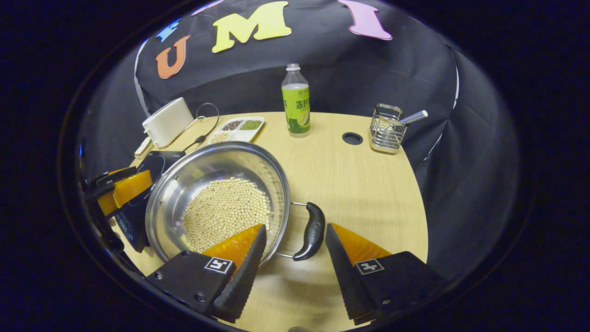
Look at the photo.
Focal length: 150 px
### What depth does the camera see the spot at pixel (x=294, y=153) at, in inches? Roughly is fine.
That's 13 in.

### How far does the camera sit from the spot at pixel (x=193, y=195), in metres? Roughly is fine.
Approximately 0.25 m.

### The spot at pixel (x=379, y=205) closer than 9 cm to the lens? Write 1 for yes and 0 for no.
0

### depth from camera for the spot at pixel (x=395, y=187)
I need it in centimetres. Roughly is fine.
Roughly 25 cm.

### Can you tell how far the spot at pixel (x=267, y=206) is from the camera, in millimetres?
I'd say 231 mm.

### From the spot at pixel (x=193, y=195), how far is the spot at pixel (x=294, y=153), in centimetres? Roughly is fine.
Somewhere around 25 cm.

